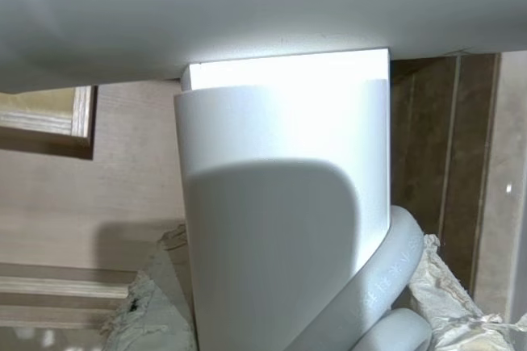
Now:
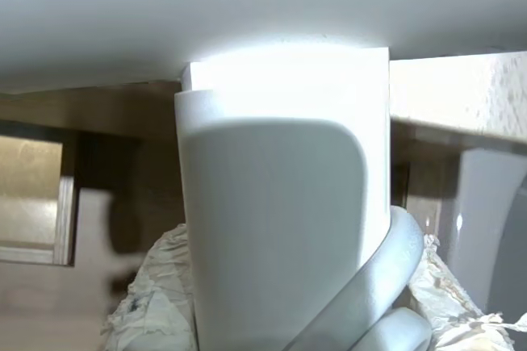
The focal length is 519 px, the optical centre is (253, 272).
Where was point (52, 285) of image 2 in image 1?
[67, 180]
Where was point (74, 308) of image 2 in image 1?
[93, 209]
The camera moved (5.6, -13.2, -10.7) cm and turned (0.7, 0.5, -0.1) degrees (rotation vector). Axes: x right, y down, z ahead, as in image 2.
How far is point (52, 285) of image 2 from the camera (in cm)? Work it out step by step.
Same point in image 1: (67, 180)
Lens distortion: small
Corrected for the turn = (67, 180) rotated by (-0.7, -0.5, 0.1) degrees = (62, 186)
Shift in y = 186 - 285 = -99 px
Pixels from centre = 186 - 272 = -86 px
Depth = (focal length * move down - pixels from centre * move ahead) / shift = (519 * (-13.2) - (-86) * (-10.7)) / (-99) = (-6850.8 - 920.2) / (-99) = -7771 / (-99) = 78.5 cm
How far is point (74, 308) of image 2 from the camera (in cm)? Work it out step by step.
Same point in image 1: (93, 209)
Lens distortion: small
Corrected for the turn = (93, 209) rotated by (-0.7, -0.5, 0.1) degrees = (88, 215)
Shift in y = 215 - 308 = -93 px
Pixels from centre = 215 - 272 = -57 px
Depth = (focal length * move down - pixels from centre * move ahead) / shift = (519 * (-13.2) - (-57) * (-10.7)) / (-93) = (-6850.8 - 609.9) / (-93) = -7460.7 / (-93) = 80.2 cm
